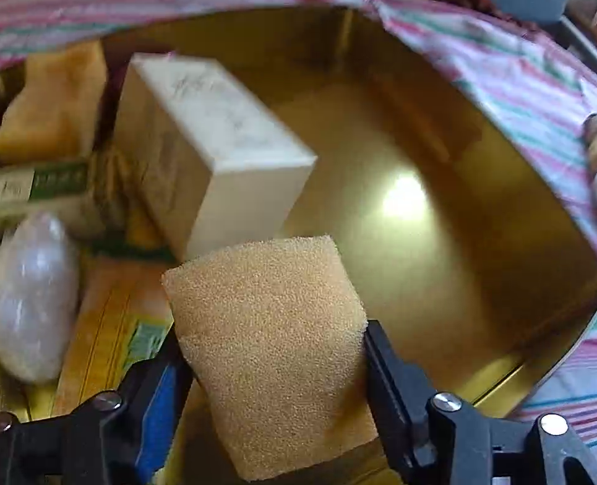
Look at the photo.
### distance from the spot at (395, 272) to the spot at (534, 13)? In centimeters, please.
They're about 107 cm apart.

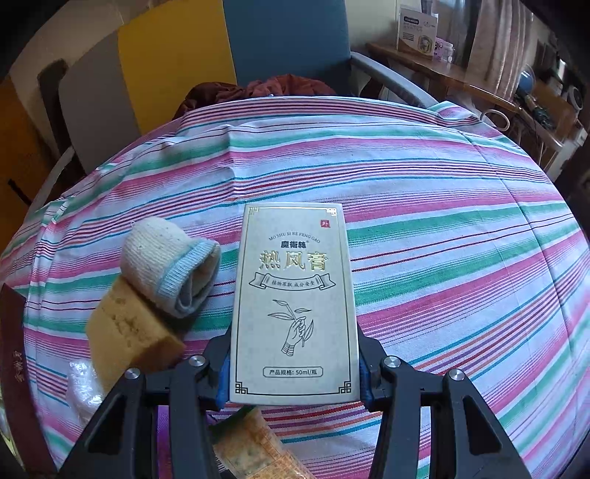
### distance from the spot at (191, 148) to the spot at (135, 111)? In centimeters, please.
They're about 66 cm apart.

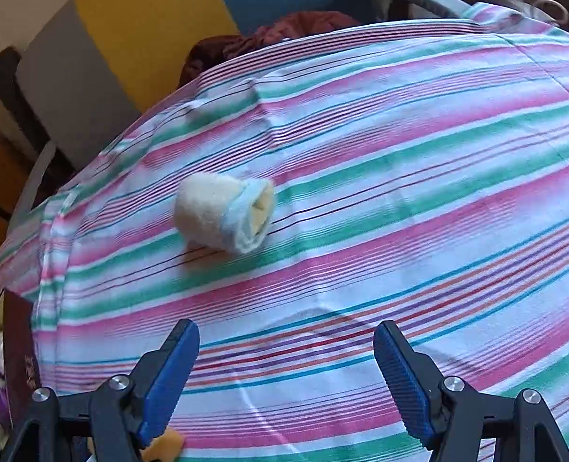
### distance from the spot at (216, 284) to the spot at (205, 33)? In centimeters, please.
They're about 74 cm apart.

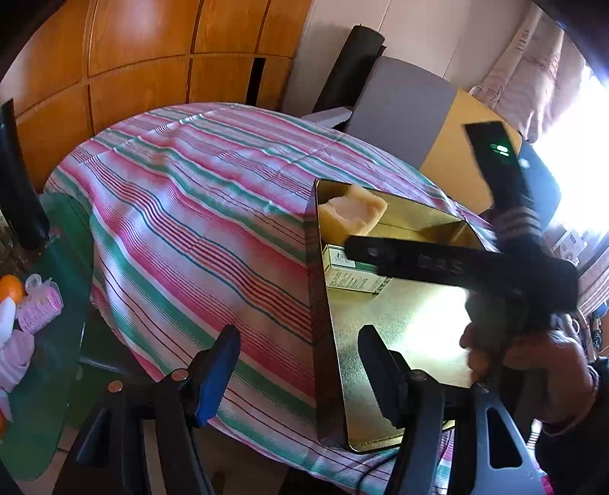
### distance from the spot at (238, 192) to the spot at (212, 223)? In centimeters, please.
They're about 7 cm apart.

